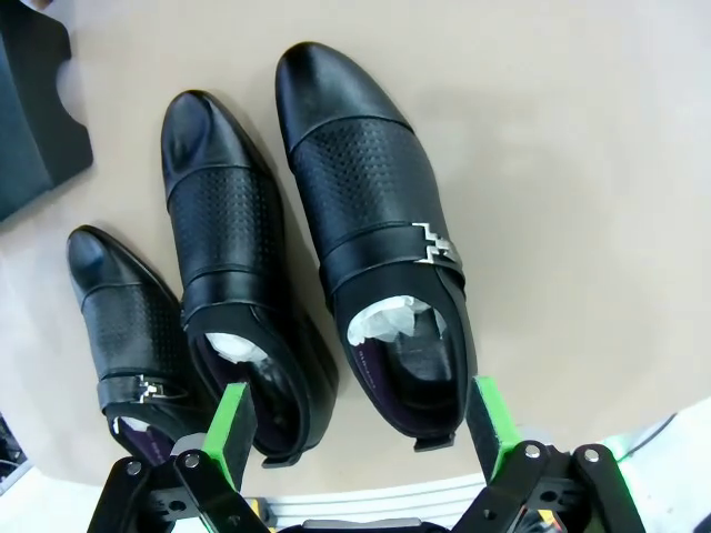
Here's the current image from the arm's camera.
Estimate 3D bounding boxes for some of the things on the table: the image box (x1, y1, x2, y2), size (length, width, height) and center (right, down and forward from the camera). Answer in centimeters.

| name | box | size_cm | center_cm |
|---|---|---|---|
| black leather shoe | [276, 42, 475, 451] | [26.1, 7.8, 9.4] | [1.6, -2.4, 24.5] |
| black leather shoe | [161, 91, 338, 466] | [25.6, 7.6, 9.6] | [-8.4, 0.0, 26.6] |

